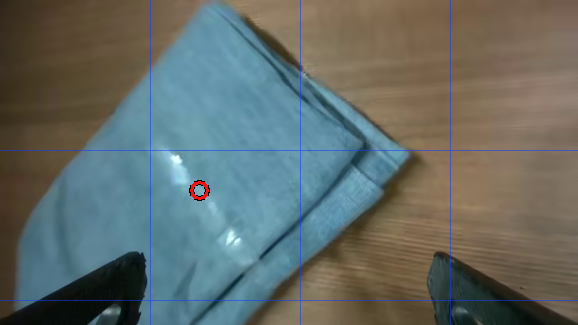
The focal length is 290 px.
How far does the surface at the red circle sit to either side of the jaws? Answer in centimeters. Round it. 6 left
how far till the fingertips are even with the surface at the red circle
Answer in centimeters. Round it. 9
